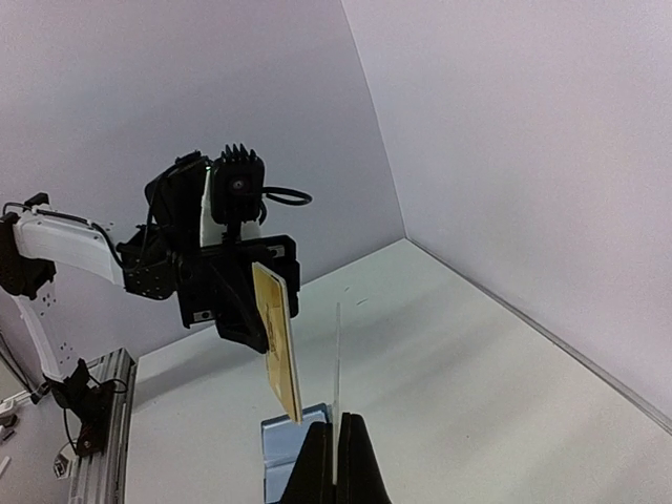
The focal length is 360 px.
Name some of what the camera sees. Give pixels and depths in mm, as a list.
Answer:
- card holder [286,452]: 443 mm

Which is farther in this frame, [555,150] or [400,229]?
[400,229]

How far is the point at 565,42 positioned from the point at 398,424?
0.504 m

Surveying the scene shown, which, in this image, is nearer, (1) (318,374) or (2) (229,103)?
(1) (318,374)

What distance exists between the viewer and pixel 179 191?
0.989 feet

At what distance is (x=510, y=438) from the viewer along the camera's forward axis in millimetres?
361

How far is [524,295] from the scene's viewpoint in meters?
0.536

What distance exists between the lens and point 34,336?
42.8 centimetres

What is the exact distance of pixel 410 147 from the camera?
701 millimetres

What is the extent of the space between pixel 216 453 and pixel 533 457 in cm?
44.0

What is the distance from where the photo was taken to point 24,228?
0.331m

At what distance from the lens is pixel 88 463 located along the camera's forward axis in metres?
0.479

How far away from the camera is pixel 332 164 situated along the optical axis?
2.555 feet

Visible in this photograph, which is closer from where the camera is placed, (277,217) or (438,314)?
(438,314)

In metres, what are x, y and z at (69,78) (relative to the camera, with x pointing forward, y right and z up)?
(0.515, -0.498, 0.336)

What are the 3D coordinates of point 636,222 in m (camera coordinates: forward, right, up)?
(0.289, 0.331, 0.033)

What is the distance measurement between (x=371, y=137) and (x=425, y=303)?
0.394 metres

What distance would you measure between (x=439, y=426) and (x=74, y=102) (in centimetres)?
82.7
